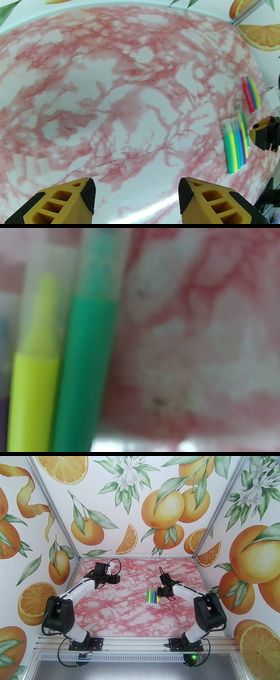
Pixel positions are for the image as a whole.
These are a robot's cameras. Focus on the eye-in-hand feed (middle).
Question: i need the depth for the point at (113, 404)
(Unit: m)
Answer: Depth: 0.114 m.

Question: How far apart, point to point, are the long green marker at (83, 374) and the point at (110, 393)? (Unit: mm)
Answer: Roughly 18 mm.

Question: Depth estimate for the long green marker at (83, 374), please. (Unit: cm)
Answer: It's 9.8 cm away.

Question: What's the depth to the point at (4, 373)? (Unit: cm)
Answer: It's about 9.9 cm away.

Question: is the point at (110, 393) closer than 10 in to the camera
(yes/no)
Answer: Yes.

